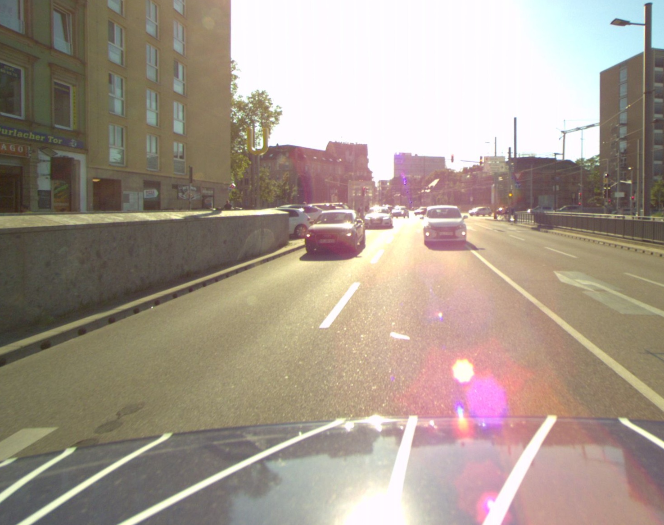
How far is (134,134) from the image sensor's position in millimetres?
25125

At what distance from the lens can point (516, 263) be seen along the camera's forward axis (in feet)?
36.9

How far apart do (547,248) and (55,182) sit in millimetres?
20974

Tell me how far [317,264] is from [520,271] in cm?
570

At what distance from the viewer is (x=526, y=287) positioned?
7.93 m

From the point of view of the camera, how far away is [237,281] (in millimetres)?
10116

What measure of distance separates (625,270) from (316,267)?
334 inches

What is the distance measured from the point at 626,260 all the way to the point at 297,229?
45.8 feet

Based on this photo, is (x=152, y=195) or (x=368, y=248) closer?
(x=368, y=248)

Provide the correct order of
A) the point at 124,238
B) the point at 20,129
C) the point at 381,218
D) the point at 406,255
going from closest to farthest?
the point at 124,238 < the point at 406,255 < the point at 20,129 < the point at 381,218

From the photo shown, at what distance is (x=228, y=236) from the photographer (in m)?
11.2

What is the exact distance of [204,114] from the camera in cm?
3213

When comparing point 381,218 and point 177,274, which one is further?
point 381,218

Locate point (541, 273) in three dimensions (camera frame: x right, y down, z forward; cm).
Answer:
(528, 32, 956)

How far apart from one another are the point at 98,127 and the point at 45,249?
1925cm

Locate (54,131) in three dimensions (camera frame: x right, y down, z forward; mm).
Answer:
(-11809, -5864, 20231)

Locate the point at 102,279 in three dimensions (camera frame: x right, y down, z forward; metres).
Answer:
(-3.38, 0.19, 7.24)

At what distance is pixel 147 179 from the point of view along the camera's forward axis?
1051 inches

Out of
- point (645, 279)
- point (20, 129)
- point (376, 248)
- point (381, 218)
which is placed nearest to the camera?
point (645, 279)

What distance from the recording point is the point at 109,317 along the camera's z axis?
23.0ft

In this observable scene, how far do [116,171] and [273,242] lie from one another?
45.6 ft

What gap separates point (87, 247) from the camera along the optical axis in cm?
690

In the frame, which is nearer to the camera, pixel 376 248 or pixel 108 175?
pixel 376 248
